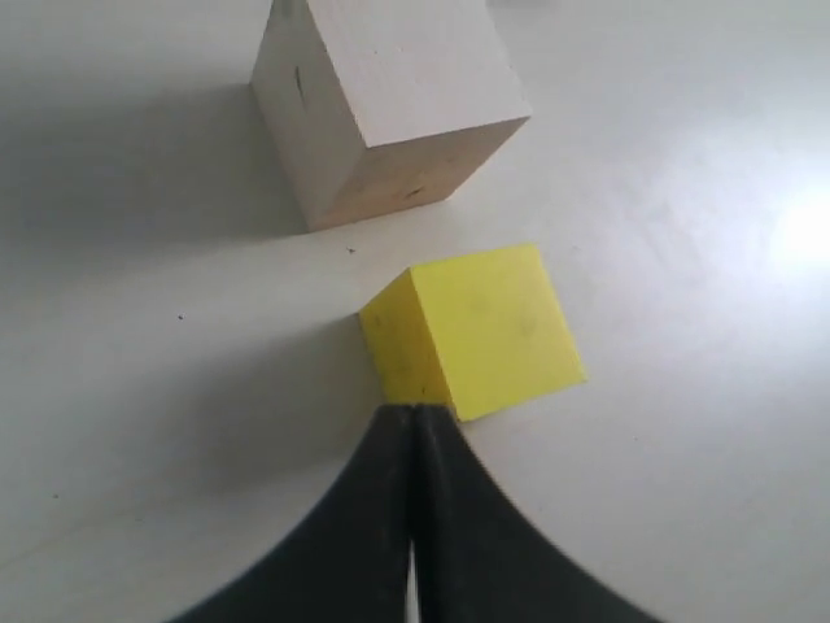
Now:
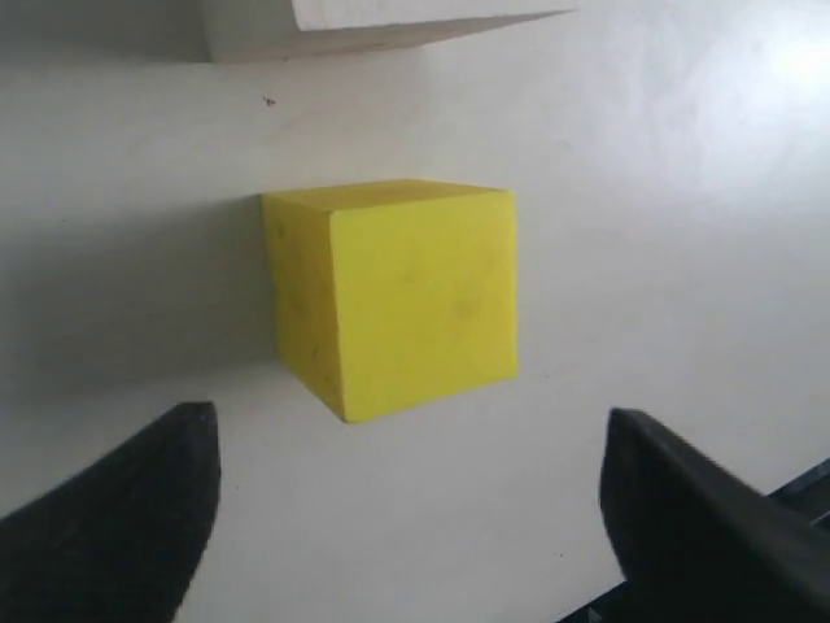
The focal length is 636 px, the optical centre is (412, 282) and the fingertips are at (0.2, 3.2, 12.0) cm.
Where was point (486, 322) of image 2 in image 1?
[547, 337]
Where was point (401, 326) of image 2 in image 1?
[482, 343]
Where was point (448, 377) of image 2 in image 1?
[531, 382]
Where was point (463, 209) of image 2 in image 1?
[502, 255]
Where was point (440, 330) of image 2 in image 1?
[512, 345]
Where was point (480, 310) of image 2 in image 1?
[537, 329]
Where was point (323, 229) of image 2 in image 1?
[407, 281]
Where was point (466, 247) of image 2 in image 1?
[513, 282]
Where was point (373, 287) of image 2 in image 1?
[453, 315]
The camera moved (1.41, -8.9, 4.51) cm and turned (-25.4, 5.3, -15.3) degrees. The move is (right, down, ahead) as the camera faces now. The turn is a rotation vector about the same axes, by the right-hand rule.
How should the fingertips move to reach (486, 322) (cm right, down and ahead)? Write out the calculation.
Same point in image 1: (547, 337)
Lens distortion: small
Corrected for the turn = (547, 337) rotated by (25.4, -5.3, 15.3) degrees = (511, 78)
Parallax in y = 78 − 322 = -244 px
Pixels from centre = 78 − 282 = -204 px
Depth = (focal length × move down − pixels from centre × move ahead) ÷ parallax = (636 × (-8.9) − (-204) × 4.51) ÷ (-244) = (-5660.4 − (-920.04)) ÷ (-244) = -4740.36 ÷ (-244) = 19.4 cm
Right of the camera = (x − centre x) × depth ÷ focal length = (486 − 412) × 19.4 ÷ 636 = 2.3 cm
Down from the camera = (y − centre y) × depth ÷ focal length = (322 − 282) × 19.4 ÷ 636 = 1.2 cm
From the fingertips = (right, down, depth) − fingertips = (2.3, 1.2, 19.4) − (0.2, 3.2, 12.0) = (2.1, -2.0, 7.4) cm
Is that point where the fingertips would close? no
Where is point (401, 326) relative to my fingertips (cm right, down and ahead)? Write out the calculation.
Same point in image 1: (482, 343)
Lens distortion: small
Corrected for the turn = (482, 343) rotated by (25.4, -5.3, 15.3) degrees = (445, 65)
Parallax in y = 65 − 326 = -261 px
Pixels from centre = 65 − 282 = -217 px
Depth = (focal length × move down − pixels from centre × move ahead) ÷ parallax = (636 × (-8.9) − (-217) × 4.51) ÷ (-261) = (-5660.4 − (-978.67)) ÷ (-261) = -4681.73 ÷ (-261) = 17.9 cm
Right of the camera = (x − centre x) × depth ÷ focal length = (401 − 412) × 17.9 ÷ 636 = -0.3 cm
Down from the camera = (y − centre y) × depth ÷ focal length = (326 − 282) × 17.9 ÷ 636 = 1.2 cm
From the fingertips = (right, down, depth) − fingertips = (-0.3, 1.2, 17.9) − (0.2, 3.2, 12.0) = (-0.5, -2.0, 5.9) cm
Is that point where the fingertips would close? no
